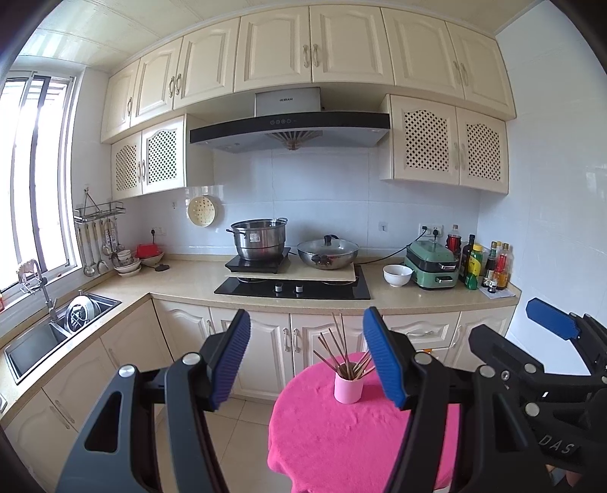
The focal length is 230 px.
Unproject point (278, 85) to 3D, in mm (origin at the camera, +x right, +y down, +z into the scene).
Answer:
(-121, -752, 843)

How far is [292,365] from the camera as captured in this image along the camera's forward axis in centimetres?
108.0

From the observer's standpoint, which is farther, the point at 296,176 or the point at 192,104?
the point at 296,176

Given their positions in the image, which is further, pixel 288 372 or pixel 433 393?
pixel 288 372

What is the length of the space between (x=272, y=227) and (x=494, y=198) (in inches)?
52.23

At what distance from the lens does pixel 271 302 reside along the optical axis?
1004 mm

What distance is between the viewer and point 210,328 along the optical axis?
3.529 feet

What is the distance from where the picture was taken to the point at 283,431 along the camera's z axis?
18.55 inches

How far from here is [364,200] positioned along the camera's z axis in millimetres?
1354

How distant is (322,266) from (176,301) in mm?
763

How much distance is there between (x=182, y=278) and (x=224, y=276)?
0.278 m

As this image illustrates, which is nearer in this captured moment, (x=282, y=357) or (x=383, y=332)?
(x=383, y=332)

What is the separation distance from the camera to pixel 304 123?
0.820 meters

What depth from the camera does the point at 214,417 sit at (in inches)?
42.97

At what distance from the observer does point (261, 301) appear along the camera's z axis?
1.015m

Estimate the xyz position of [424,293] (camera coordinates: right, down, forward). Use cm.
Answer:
(57.5, 18.9, 101.6)

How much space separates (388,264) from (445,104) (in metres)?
1.007

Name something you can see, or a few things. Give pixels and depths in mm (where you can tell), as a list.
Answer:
- pink cloth [341, 447]: 418 mm
- sink [45, 333]
- pink cup [348, 389]: 541 mm
